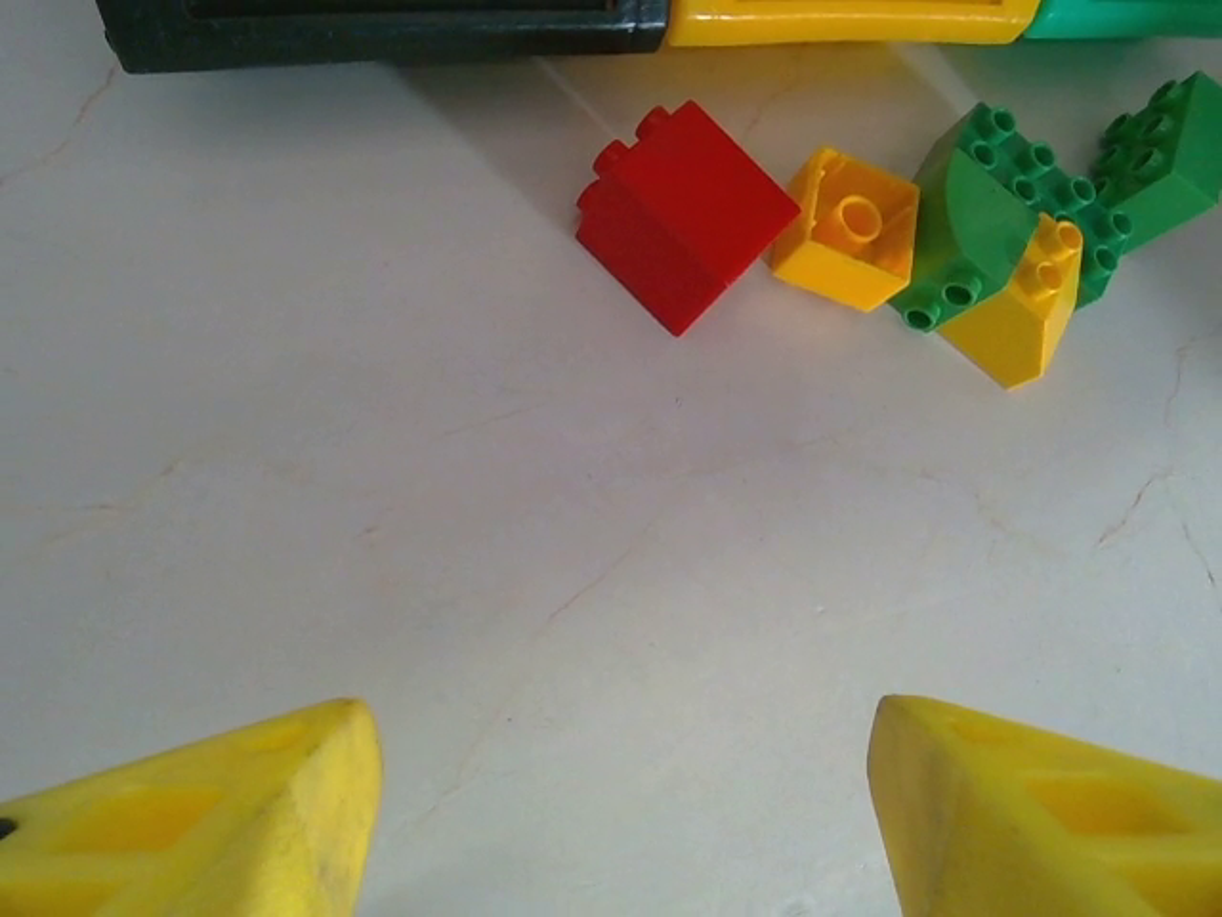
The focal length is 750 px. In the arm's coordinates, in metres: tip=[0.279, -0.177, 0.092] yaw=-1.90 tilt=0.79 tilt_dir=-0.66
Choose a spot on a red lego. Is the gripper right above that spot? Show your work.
Red lego: pixel (686, 213)
Where the gripper would land: (515, 712)
Offset right in the picture ≈ 0.030 m
Offset up in the picture ≈ 0.108 m
Picture right, in the arm's axes = (cos(yaw), sin(yaw)) = (cos(-1.90), sin(-1.90)) = (-0.323, -0.946)
Picture up, in the arm's axes = (-sin(yaw), cos(yaw)) = (0.946, -0.323)
Move = offset right × picture right + offset up × picture up = 0.030 × (-0.323, -0.946) + 0.108 × (0.946, -0.323) = (0.092, -0.063) m
New position = tip + move = (0.279, -0.177) + (0.092, -0.063) = (0.371, -0.240) m
Length of the move = √(0.092² + (-0.063)²) = 0.112 m
Lined up (within 0.02 m)? 0.112 ≥ 0.02, so no
